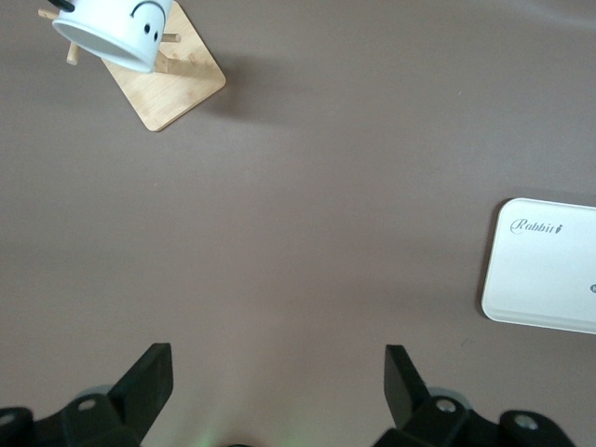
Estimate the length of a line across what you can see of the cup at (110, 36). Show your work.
True span ≈ 9.5 cm
Edges: (63, 36), (161, 36)
Span in pixels = 161 - 63 = 98 px
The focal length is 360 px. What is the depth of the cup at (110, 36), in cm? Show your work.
Depth = focal length · true span / span in pixels = 360 · 9.5 / 98 = 34.9 cm
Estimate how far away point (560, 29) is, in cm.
58.5
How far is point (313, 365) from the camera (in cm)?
67.3
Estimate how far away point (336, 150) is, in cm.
62.3
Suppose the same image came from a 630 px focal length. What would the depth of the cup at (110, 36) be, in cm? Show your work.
Depth = focal length · true span / span in pixels = 630 · 9.5 / 98 = 61.1 cm
